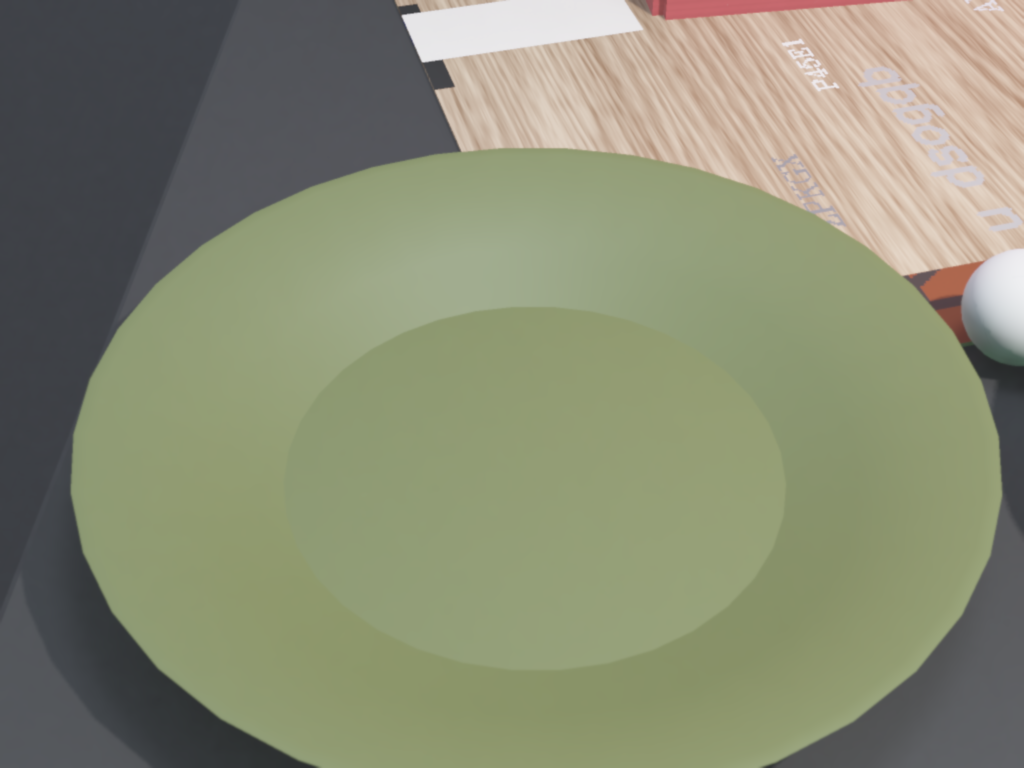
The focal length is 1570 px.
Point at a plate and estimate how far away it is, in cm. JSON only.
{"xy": [536, 469], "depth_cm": 34.0}
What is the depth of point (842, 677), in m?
0.281
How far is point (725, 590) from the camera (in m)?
0.315
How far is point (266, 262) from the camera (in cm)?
37.1
